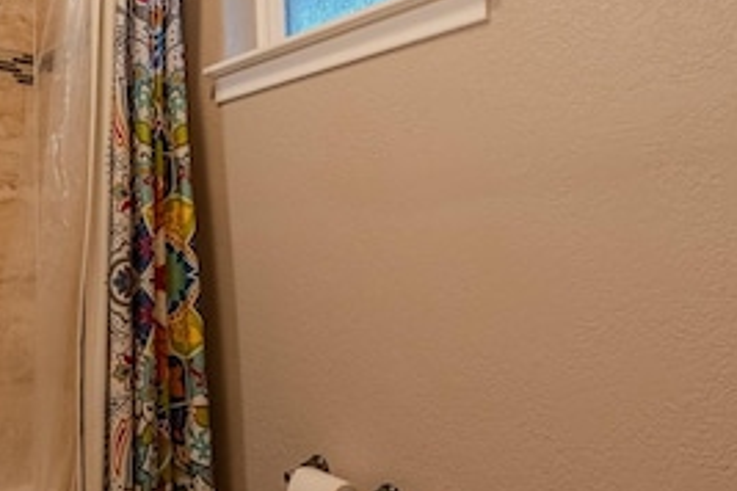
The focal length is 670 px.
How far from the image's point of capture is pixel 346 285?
1.26 metres

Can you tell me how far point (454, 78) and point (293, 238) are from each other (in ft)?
1.38

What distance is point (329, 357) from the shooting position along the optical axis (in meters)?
1.29

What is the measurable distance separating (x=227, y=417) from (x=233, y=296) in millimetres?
269

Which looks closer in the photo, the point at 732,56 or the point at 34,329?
the point at 732,56

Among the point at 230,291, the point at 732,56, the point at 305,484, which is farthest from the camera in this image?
the point at 230,291

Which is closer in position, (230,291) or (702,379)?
(702,379)

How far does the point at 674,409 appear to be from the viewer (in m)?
0.98

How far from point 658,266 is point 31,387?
1.12m

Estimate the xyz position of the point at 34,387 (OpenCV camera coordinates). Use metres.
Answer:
(-0.70, 0.30, 1.27)

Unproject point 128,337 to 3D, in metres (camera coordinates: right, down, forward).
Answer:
(-0.47, 0.18, 1.23)

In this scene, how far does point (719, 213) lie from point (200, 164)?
3.13ft

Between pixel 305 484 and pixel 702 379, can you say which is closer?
pixel 702 379

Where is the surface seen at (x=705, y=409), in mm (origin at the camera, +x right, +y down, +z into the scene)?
(377, 198, 965)

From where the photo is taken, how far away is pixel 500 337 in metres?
1.10

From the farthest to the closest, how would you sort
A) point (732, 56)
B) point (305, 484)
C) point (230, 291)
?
1. point (230, 291)
2. point (305, 484)
3. point (732, 56)

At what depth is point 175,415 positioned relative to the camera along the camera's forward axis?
137 centimetres

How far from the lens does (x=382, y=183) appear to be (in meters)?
1.21

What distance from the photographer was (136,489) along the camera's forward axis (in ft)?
4.06

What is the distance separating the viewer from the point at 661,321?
989 millimetres

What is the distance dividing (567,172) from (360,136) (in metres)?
0.35

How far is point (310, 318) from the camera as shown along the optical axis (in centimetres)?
131

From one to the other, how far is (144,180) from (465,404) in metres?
0.71
